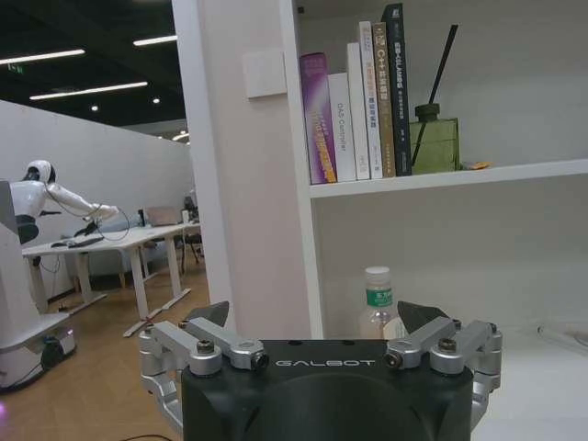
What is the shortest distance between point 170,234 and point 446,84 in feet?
10.869

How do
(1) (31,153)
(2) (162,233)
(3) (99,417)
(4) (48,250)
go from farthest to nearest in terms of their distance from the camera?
(1) (31,153) > (2) (162,233) > (4) (48,250) > (3) (99,417)

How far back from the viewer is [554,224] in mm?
736

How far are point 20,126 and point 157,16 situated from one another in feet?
8.859

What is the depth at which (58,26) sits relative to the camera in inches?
190.97

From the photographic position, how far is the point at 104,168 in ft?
15.997

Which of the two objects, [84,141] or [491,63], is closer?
[491,63]

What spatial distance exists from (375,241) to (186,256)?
5.151m

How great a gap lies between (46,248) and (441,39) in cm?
342.2

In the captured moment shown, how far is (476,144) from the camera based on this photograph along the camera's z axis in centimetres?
73.0

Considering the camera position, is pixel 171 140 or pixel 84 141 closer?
pixel 84 141

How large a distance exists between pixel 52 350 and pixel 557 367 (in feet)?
9.326

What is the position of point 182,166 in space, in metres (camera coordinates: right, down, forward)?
(-2.134, -1.112, 6.784)

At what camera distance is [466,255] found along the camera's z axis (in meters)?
0.762

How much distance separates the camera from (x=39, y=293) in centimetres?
319.4

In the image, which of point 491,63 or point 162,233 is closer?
point 491,63

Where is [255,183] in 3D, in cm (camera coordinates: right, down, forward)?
(-8.7, -9.3, 79.2)

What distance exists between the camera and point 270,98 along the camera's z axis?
76.3 cm

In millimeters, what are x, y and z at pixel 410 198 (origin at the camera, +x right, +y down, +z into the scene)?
(241, -56, 757)

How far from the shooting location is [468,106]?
72.2cm

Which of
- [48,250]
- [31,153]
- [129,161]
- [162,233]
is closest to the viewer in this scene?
[48,250]

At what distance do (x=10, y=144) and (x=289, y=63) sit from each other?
4287 mm

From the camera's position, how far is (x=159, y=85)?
245.57 inches
